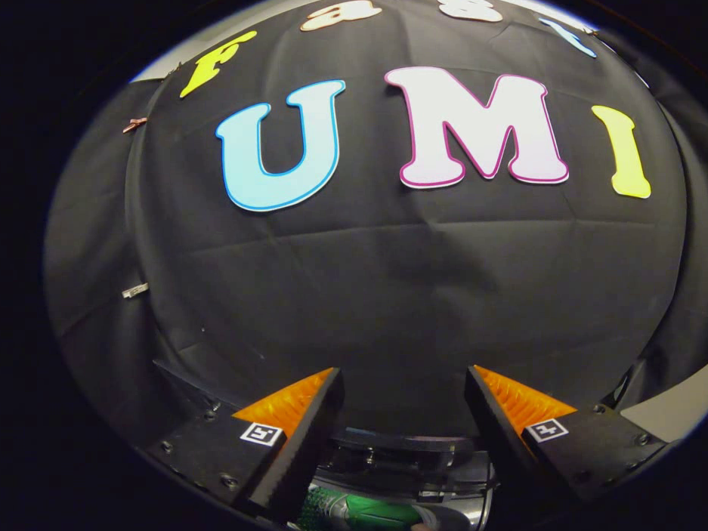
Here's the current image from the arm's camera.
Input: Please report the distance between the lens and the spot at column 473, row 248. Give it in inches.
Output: 16.3 inches
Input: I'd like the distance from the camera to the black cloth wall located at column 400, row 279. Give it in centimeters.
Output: 46.1 centimeters
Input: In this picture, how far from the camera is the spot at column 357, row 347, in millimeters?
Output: 526 millimeters
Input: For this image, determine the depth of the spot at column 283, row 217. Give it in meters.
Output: 0.480 meters
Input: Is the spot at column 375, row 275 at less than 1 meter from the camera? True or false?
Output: True
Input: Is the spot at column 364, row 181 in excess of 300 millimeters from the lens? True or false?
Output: True
